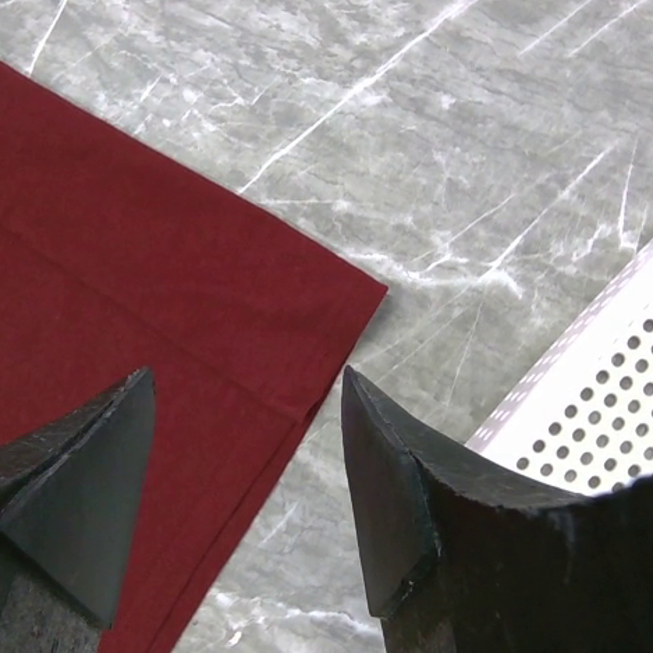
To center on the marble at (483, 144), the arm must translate right.
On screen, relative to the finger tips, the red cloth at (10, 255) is higher.
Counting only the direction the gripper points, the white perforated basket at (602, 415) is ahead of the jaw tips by 0.056 meters.
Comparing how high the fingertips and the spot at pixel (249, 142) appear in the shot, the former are lower.
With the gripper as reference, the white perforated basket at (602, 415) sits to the right.
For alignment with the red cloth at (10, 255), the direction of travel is left.
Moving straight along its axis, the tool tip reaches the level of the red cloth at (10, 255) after 0.123 meters.
